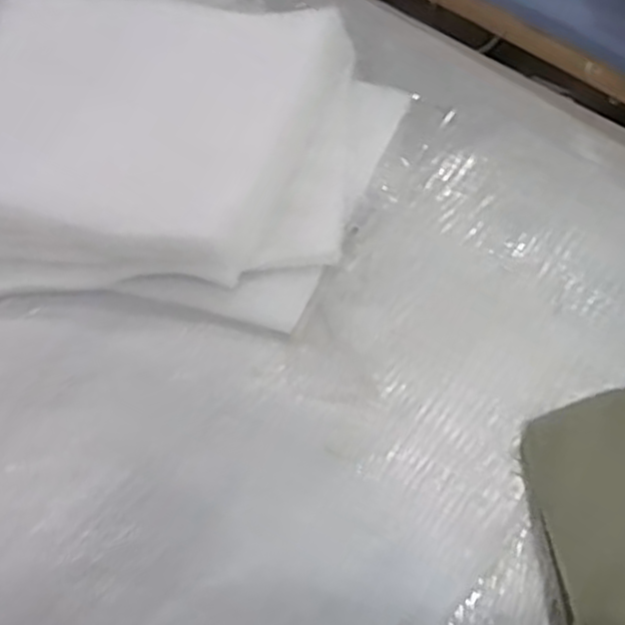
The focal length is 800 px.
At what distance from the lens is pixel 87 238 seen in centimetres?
110.6

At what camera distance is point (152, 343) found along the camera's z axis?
102.0 centimetres

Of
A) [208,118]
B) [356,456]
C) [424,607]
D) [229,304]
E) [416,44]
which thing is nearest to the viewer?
[424,607]

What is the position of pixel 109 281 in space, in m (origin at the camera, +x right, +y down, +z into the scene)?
(-0.253, -0.044, 1.075)

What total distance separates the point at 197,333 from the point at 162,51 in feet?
1.553

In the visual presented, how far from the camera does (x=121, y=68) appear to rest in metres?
1.202

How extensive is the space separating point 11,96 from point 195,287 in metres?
0.439

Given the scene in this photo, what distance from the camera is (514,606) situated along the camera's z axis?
2.657 feet

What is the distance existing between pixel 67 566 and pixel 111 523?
5.4 centimetres

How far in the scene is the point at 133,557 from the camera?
88.4cm

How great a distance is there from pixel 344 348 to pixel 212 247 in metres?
0.215

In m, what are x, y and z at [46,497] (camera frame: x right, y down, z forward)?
(-0.276, 0.191, 0.935)

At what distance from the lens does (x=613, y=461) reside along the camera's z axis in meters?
0.801

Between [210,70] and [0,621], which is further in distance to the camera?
[210,70]

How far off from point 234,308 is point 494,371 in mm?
332

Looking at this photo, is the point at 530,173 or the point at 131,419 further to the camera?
the point at 530,173

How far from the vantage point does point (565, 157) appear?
45.98 inches

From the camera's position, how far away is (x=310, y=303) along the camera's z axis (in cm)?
103.2

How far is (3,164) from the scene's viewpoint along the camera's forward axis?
117.7cm

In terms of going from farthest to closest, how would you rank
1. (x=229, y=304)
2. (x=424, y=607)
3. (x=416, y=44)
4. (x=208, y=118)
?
(x=416, y=44), (x=208, y=118), (x=229, y=304), (x=424, y=607)

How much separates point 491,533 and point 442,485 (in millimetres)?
74

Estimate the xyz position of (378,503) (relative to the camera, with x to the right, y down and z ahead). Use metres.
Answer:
(0.076, 0.204, 0.894)
